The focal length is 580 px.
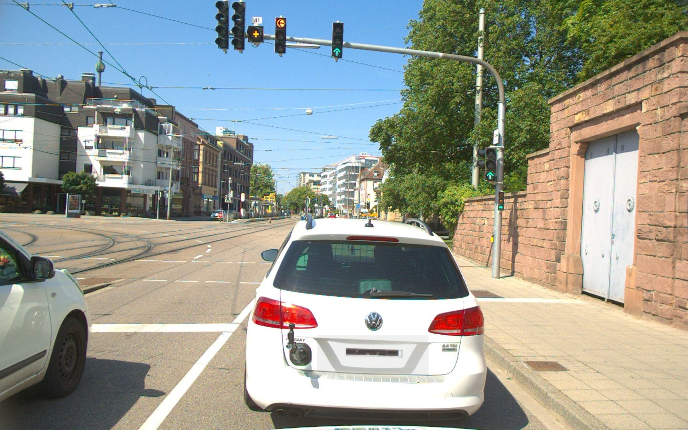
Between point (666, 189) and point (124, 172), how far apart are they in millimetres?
67359

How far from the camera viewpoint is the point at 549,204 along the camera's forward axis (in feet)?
41.7

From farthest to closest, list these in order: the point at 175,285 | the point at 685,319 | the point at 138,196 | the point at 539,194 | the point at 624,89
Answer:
the point at 138,196
the point at 539,194
the point at 175,285
the point at 624,89
the point at 685,319

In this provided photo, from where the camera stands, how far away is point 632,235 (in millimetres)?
9725

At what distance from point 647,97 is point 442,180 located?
2930 cm

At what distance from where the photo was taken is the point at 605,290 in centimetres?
1059

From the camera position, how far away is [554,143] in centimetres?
1255

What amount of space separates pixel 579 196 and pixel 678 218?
143 inches

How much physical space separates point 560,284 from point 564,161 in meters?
2.42

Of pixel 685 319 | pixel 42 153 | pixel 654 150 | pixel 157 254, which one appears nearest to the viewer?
pixel 685 319

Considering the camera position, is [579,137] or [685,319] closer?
[685,319]

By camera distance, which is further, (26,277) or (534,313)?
(534,313)

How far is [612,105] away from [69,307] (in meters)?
9.00

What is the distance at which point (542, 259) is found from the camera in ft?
43.0

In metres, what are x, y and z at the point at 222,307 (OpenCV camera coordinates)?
(-1.95, 1.40, 8.86)

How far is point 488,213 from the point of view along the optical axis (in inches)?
712

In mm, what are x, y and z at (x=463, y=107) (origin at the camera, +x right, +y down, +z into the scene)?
(4919, -4287, 25060)

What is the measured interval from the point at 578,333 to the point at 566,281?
4.74 m

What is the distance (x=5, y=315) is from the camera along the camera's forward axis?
3.68 m

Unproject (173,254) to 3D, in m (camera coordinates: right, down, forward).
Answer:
(-5.83, 1.36, 19.20)

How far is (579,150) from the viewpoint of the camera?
455 inches

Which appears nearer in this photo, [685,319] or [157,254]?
[685,319]

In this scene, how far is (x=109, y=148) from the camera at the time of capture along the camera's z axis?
6983 centimetres
